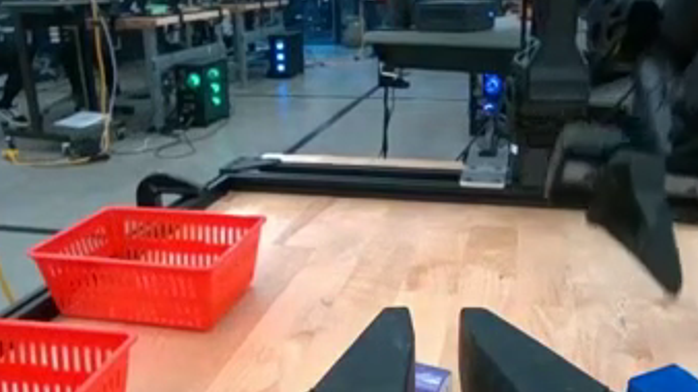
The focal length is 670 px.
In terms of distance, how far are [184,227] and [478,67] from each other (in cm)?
71.5

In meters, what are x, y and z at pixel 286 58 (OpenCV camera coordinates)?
(-0.473, -1.036, 5.109)

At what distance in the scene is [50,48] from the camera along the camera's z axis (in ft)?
13.554

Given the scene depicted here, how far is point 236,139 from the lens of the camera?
3994 mm

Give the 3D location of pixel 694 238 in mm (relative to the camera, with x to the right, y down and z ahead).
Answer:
(338, 41, 638)

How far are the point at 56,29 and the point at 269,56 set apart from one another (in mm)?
1650

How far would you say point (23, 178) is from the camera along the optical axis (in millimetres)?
3615

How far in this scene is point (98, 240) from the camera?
57.5 centimetres

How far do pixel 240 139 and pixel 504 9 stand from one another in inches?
116.36

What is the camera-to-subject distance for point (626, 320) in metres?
0.492

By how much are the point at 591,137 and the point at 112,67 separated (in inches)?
168.16

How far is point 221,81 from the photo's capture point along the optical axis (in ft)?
14.874

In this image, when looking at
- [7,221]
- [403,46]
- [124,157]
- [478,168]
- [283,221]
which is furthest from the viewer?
[124,157]

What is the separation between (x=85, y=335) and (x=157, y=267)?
0.323 ft

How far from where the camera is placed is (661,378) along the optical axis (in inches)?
14.28

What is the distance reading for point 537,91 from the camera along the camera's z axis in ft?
2.257

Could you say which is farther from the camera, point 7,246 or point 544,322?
point 7,246

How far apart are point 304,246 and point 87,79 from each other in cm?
404.5

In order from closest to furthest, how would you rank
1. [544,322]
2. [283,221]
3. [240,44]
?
1. [544,322]
2. [283,221]
3. [240,44]

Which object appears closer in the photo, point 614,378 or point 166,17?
point 614,378

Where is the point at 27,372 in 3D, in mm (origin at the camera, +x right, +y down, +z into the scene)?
(-189, 104, 396)

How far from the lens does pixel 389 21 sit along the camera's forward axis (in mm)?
1215

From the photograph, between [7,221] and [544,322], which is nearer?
[544,322]
